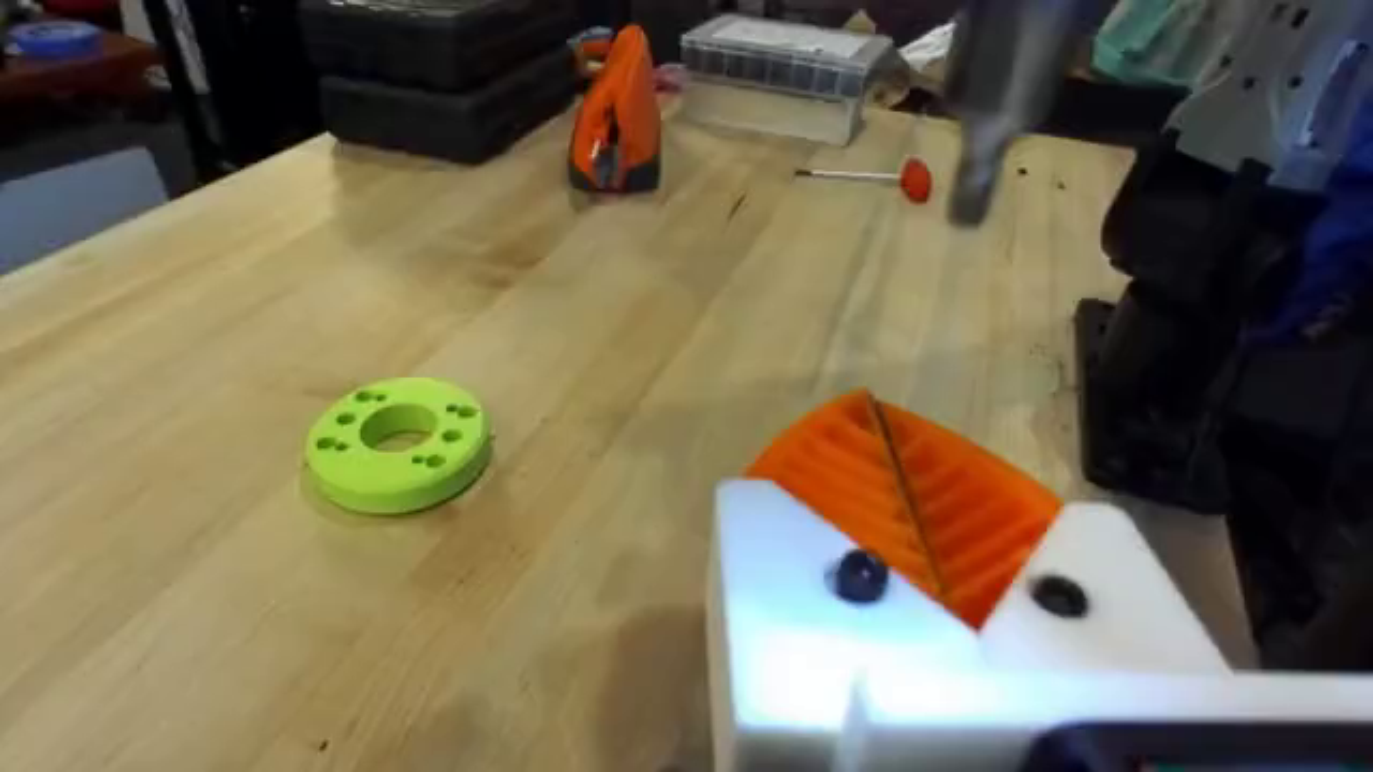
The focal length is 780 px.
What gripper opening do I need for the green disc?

My estimate is 0.087 m.

